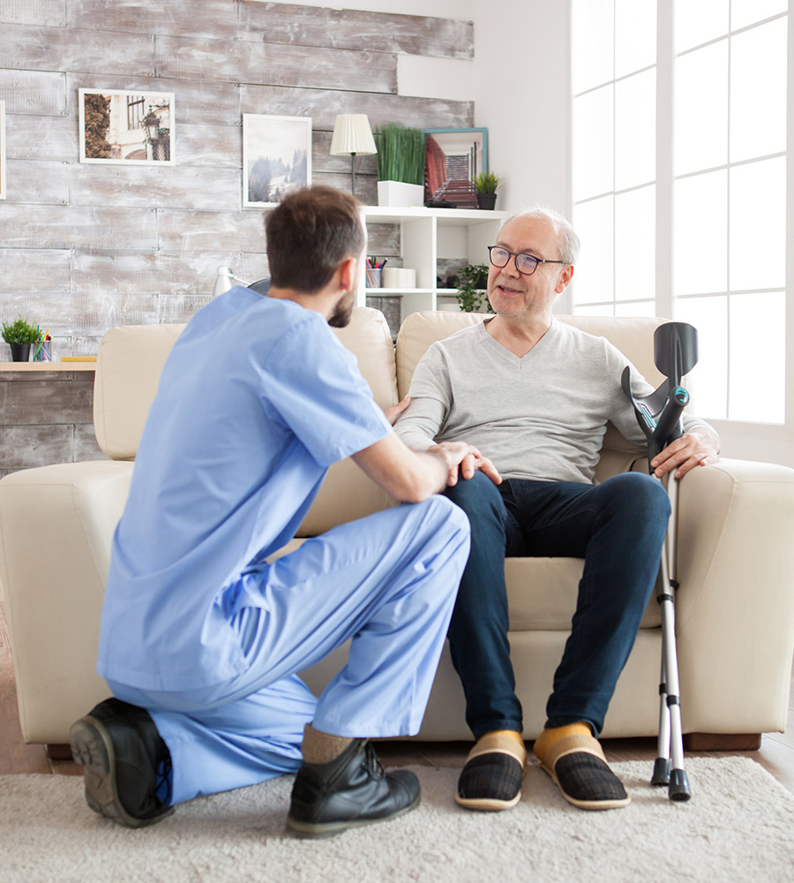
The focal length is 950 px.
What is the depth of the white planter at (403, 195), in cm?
514.8
